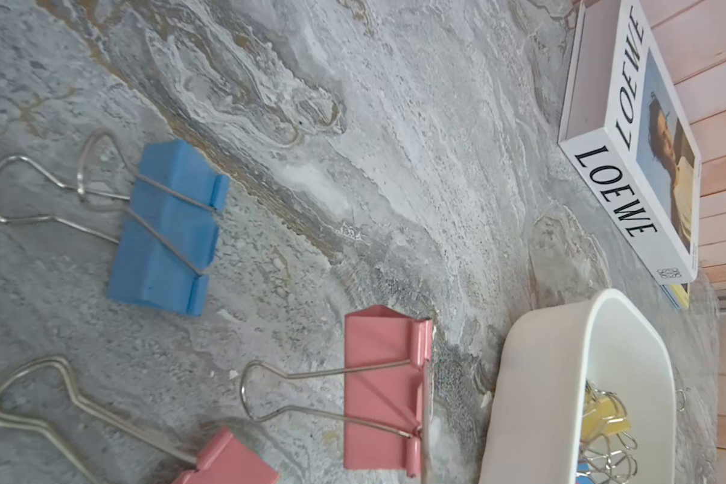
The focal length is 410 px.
length estimate for the blue clip seen at (163, 222): 5.0cm.
distance camera to the blue clip seen at (163, 222): 12.7cm.
camera-to-grey veined marble tabletop seen at (292, 47) distance: 18.2cm.
